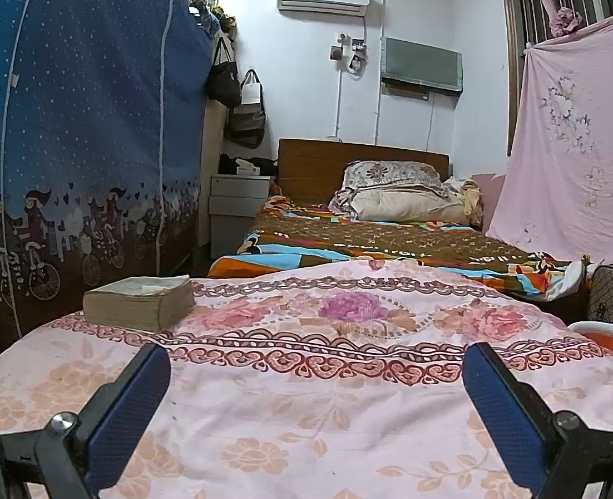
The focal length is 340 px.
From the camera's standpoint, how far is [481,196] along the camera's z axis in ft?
6.964

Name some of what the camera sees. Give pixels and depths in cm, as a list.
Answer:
- thick worn book [139, 301]: 28.3 cm
- pink floral quilt [318, 453]: 15.7 cm

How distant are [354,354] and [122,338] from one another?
0.192 meters

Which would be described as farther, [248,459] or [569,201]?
[569,201]

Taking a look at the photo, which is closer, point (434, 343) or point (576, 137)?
point (434, 343)

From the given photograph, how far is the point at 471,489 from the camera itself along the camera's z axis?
11.7 cm

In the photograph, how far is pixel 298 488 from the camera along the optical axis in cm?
13.3

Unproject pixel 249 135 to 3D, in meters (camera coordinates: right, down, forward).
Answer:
(-0.445, -0.888, 2.536)

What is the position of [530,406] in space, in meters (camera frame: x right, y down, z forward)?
(0.058, 0.041, 0.068)

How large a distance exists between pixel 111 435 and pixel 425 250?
4.458 feet

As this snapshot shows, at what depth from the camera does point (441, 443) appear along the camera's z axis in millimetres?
154

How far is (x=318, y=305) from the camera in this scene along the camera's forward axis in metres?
0.355

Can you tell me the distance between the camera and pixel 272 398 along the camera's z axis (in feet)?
0.650

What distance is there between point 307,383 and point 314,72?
2739mm

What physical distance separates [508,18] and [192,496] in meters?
2.555

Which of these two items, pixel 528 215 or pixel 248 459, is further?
pixel 528 215

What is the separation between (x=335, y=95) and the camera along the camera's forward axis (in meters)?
2.542

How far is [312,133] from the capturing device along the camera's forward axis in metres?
2.608
